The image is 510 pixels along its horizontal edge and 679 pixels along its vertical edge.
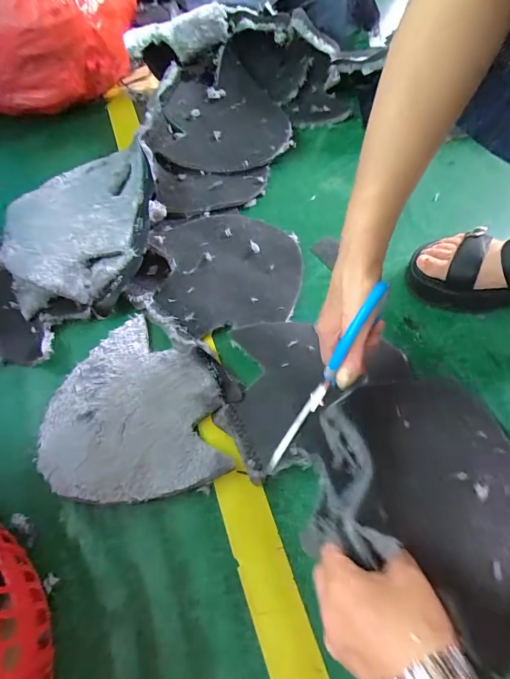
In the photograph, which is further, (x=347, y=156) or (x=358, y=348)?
(x=347, y=156)

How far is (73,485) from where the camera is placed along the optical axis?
0.383 metres

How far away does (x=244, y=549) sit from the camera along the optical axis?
0.363 m

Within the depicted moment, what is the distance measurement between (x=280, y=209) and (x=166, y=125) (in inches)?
8.88

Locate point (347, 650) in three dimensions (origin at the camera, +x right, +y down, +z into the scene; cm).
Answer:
(5.7, 19.2, 22.8)

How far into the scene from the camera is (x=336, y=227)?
21.19 inches

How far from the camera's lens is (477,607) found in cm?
30.4

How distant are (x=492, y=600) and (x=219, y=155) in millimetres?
638

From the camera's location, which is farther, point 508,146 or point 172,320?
point 172,320

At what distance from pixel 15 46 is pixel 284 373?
66.2cm

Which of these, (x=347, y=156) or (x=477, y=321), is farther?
(x=347, y=156)

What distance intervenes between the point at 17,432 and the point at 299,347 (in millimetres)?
338

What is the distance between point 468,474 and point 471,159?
0.445 meters

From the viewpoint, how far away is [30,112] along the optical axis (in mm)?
659

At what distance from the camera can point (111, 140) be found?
0.739 metres

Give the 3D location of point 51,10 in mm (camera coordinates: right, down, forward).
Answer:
(-310, -501, 560)

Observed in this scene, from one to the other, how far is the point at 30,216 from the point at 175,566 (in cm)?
48.9

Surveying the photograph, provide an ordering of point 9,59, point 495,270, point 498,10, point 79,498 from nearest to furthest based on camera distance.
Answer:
point 498,10 → point 79,498 → point 495,270 → point 9,59

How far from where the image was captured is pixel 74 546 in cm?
37.1

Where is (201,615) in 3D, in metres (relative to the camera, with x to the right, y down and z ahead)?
(-0.049, 0.257, 0.343)

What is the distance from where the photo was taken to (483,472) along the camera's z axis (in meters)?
0.343

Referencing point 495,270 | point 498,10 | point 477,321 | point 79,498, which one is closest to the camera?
point 498,10

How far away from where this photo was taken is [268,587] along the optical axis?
349 mm
